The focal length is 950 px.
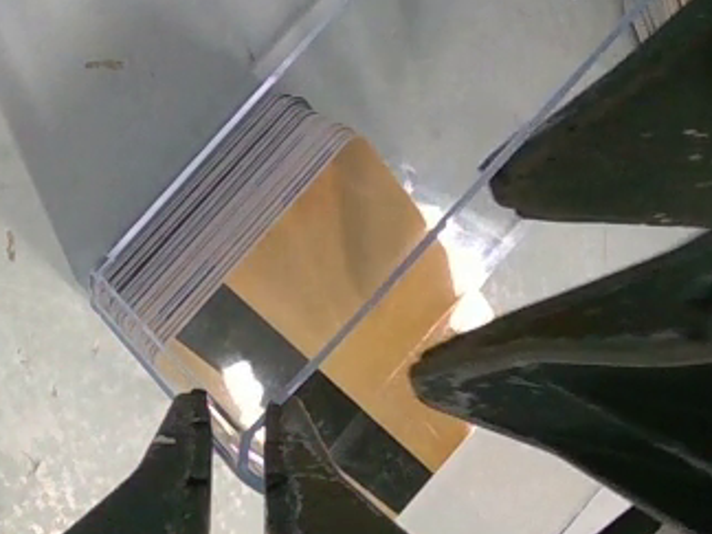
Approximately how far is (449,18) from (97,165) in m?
0.085

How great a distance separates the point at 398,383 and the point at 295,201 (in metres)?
0.054

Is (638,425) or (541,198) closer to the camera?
(638,425)

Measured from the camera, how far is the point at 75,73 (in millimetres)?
164

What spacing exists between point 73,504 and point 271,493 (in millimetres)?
116

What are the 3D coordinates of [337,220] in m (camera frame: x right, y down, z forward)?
(-0.004, -0.008, 0.172)

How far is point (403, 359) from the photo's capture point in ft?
0.648

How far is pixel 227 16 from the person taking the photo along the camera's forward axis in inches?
7.00

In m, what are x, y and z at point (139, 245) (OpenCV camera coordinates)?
(-0.042, -0.004, 0.178)

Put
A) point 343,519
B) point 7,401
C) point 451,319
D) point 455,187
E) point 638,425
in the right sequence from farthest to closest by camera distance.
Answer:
1. point 455,187
2. point 451,319
3. point 7,401
4. point 638,425
5. point 343,519

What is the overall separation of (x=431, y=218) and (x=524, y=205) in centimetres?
3.2

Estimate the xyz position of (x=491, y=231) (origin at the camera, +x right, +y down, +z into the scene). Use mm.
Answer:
(34, -9, 247)

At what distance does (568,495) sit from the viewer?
0.329 m

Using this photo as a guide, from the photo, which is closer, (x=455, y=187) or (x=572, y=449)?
(x=572, y=449)

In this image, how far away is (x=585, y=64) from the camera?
23.8cm

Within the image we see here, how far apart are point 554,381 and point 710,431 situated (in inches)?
0.94

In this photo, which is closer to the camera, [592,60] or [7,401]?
[7,401]

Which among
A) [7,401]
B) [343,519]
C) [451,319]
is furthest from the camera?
[451,319]

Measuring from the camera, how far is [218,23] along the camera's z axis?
0.177 m

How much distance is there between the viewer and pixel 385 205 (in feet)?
0.584

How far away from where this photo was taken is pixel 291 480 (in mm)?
104

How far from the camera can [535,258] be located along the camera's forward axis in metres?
0.265

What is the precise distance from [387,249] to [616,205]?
0.047 meters
